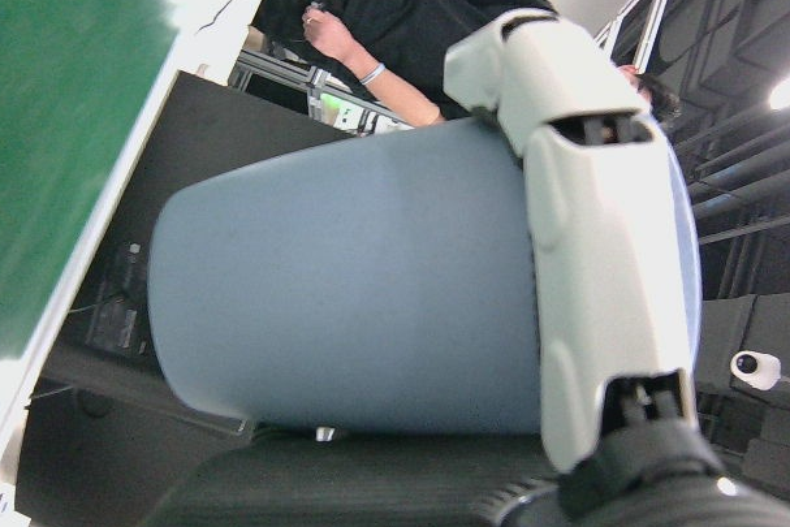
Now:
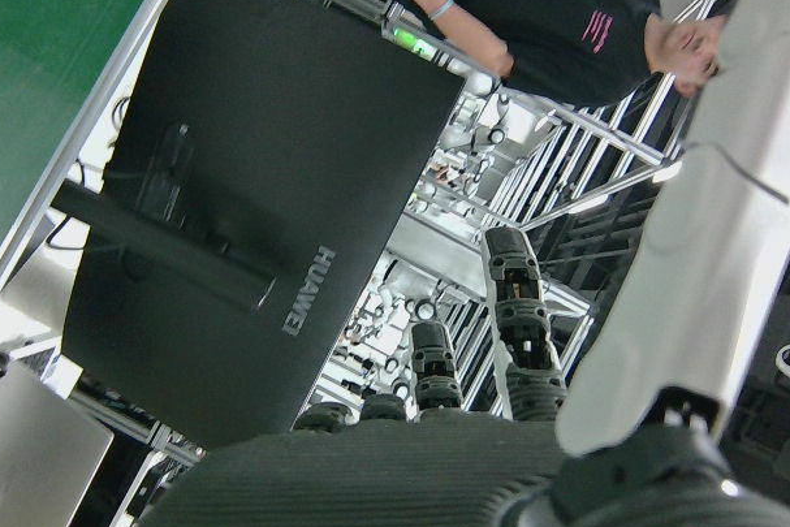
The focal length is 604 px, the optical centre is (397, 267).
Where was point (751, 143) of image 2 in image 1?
moved
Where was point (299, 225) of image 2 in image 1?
hidden
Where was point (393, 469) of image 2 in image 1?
on the gripper
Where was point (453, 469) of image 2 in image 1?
on the gripper
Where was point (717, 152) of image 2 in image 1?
moved
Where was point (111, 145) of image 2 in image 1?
hidden
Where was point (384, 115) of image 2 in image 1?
hidden
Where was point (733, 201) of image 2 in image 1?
moved
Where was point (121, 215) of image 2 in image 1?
[76, 355]
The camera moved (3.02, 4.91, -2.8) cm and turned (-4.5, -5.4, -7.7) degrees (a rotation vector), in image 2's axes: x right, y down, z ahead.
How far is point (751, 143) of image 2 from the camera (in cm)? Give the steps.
In image 1: it moved, so can't triangulate
Depth ≈ 7.1 cm
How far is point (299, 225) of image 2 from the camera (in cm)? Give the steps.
In image 1: hidden, so can't triangulate
Depth ≈ 61.2 cm
